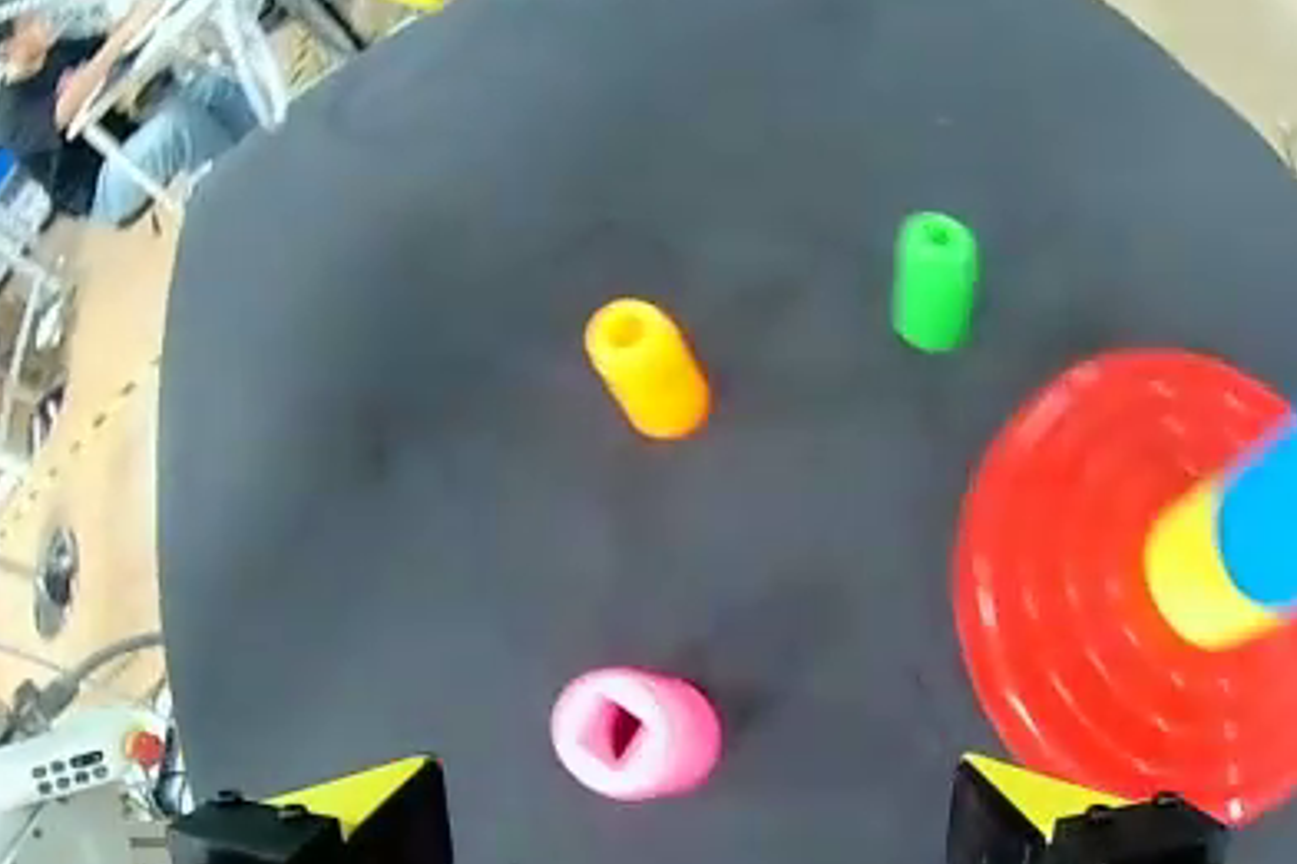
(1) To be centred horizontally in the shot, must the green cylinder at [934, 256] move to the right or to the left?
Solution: Left.
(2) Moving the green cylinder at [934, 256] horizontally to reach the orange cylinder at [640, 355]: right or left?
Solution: Left.
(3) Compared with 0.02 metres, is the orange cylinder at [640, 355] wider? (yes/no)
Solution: Yes.
